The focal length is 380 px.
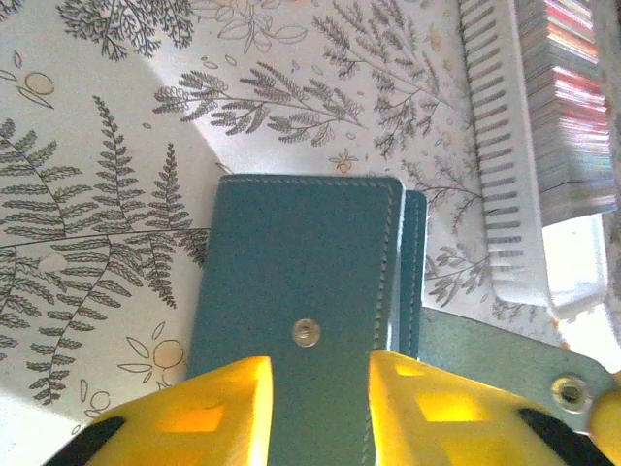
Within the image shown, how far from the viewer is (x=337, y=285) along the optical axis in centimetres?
11.9

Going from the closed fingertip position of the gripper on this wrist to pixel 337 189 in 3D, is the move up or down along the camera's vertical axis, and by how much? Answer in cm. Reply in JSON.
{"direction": "up", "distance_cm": 4.9}

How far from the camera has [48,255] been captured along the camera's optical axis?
11.8 cm

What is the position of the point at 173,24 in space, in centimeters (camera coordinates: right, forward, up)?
(-5.6, 14.8, 8.3)

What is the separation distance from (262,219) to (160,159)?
0.046 m

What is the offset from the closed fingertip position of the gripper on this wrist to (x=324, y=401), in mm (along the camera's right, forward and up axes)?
(1, 21, -17)

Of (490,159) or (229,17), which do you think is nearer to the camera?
(229,17)

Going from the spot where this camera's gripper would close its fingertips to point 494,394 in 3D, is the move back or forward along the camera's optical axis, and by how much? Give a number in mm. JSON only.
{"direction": "back", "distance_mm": 25}

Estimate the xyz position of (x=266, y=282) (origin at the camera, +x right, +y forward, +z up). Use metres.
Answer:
(-0.016, 0.129, -0.016)

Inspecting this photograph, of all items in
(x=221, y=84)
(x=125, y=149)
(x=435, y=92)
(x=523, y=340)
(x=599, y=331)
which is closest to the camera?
(x=523, y=340)

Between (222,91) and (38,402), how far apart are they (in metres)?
0.128

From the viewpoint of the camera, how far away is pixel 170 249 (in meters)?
0.140

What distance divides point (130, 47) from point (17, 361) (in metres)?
0.112

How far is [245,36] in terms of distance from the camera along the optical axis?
167 mm

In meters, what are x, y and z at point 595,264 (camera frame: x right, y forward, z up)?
(0.215, 0.285, -0.024)

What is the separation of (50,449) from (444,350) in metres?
0.126

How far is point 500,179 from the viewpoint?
25.3cm

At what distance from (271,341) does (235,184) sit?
5.9 cm

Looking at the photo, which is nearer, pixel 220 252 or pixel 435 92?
pixel 220 252

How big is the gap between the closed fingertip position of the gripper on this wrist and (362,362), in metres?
0.023

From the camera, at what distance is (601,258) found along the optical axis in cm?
28.5

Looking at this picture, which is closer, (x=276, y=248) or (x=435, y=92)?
(x=276, y=248)

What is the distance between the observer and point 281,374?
0.121 meters

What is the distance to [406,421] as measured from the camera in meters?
0.061

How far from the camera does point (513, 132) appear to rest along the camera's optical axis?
0.792 ft

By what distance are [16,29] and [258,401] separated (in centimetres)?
13.5

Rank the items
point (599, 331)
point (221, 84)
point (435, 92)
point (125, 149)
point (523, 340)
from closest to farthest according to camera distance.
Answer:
point (523, 340) → point (125, 149) → point (221, 84) → point (435, 92) → point (599, 331)
